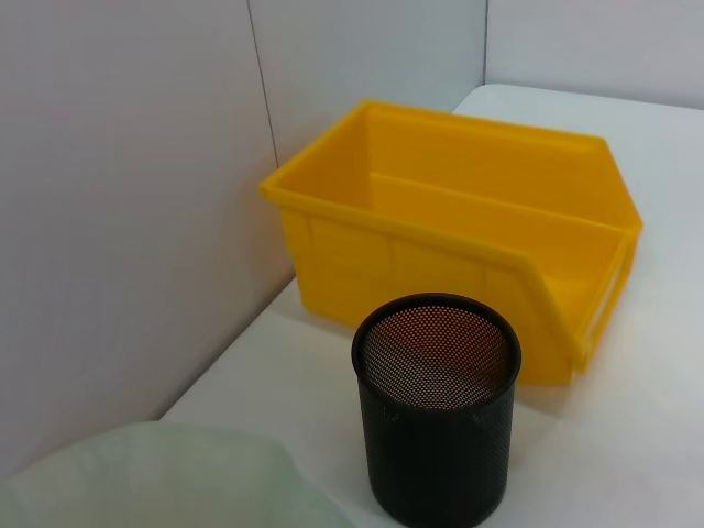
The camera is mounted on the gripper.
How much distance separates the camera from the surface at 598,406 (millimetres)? Around 423 mm.
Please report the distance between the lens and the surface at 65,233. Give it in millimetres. Around 358 mm.
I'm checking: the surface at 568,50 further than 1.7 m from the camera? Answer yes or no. No.
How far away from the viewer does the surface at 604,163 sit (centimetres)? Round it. Around 45 cm.
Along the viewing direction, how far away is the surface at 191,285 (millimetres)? Around 457 mm.
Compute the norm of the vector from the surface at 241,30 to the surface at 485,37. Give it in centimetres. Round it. Around 44 cm.
